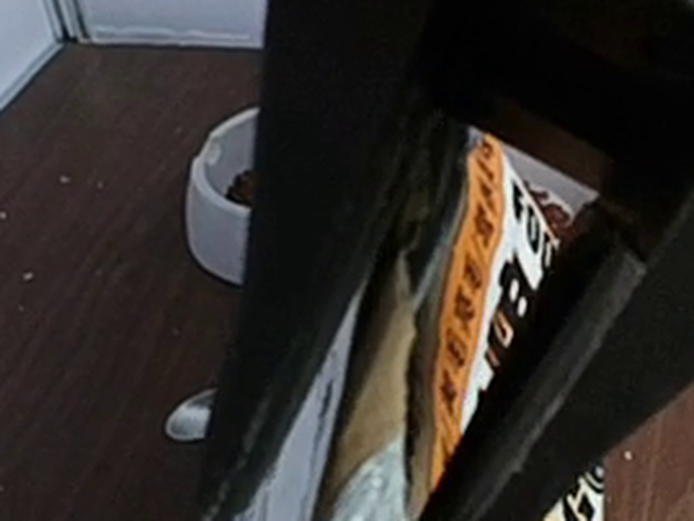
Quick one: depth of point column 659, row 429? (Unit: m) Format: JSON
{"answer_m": 0.467}
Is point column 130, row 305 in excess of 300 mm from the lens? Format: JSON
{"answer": true}
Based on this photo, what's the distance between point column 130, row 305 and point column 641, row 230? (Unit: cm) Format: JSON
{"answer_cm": 51.1}
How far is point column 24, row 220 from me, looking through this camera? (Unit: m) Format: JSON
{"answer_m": 0.652}
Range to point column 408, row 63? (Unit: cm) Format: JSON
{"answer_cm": 8.7}
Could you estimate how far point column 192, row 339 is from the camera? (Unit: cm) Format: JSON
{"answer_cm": 54.4}
